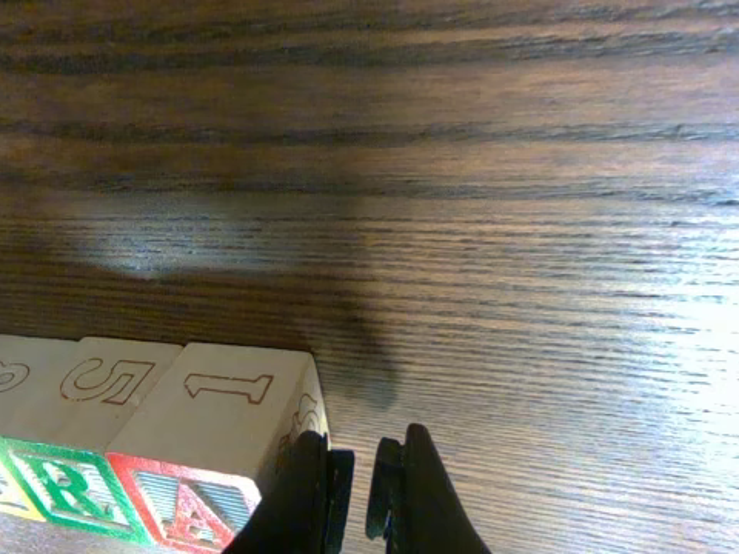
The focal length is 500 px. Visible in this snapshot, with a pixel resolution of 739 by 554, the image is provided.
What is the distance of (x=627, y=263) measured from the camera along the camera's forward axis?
0.08 meters

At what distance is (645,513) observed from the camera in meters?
0.11

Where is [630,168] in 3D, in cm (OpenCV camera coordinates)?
(3.5, -1.5, 7.1)

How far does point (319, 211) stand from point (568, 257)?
40 mm

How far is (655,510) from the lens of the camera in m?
0.11

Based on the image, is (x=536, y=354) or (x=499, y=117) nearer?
(x=499, y=117)

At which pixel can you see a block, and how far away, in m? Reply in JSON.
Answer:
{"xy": [231, 423], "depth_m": 0.088}

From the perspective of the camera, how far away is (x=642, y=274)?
0.08 m

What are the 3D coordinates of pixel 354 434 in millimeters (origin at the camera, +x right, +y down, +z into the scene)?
(-4, 36, 114)

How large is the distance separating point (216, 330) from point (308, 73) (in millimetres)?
58

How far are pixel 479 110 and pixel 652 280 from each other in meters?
0.04

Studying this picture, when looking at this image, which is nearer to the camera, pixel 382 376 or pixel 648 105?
pixel 648 105

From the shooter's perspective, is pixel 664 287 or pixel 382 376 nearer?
pixel 664 287

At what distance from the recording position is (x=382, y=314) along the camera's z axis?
9.3 cm

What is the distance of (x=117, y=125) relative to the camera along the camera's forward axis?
83 mm

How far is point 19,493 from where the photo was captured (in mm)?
102

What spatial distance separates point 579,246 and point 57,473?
0.10m

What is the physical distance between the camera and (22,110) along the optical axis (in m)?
0.09
